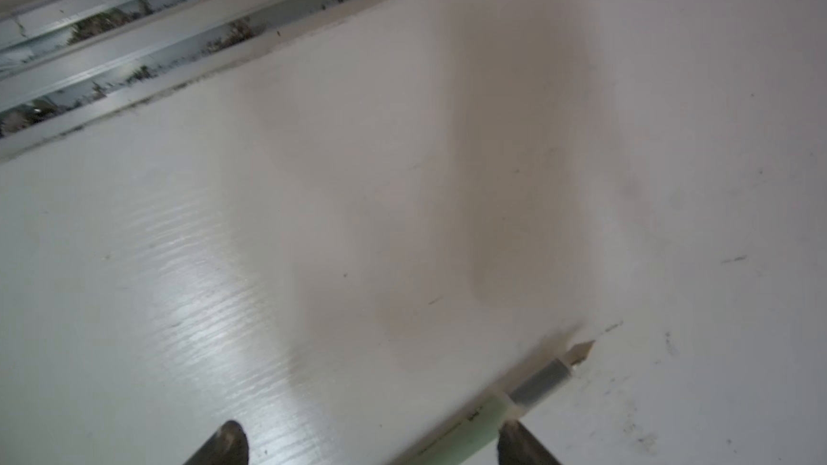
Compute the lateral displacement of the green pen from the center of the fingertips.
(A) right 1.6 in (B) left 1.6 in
A
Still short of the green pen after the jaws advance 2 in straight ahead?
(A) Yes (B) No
B
